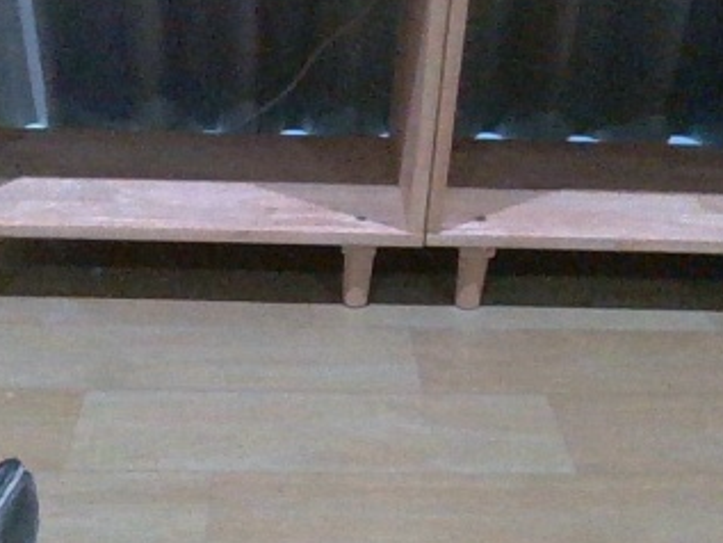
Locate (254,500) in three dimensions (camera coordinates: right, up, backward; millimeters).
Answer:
(-102, -218, -855)

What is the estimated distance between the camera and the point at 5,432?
36.11 inches

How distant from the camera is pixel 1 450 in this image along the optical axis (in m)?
0.89

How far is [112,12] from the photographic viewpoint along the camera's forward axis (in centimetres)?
125.9

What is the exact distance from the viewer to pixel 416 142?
1.06m

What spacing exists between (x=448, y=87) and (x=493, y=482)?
419 mm

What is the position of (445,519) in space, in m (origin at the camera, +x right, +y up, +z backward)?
(0.079, -0.233, -0.852)

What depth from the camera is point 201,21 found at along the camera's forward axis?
1282 mm

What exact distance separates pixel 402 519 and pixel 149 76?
2.523 ft

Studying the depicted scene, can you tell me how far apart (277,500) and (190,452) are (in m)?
0.11

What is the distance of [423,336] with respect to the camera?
1.12 metres

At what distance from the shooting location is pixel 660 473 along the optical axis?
0.93 meters

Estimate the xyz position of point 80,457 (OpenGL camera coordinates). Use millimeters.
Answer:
(-281, -186, -891)

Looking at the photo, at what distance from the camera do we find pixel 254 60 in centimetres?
131.0

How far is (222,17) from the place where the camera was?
1.28 m
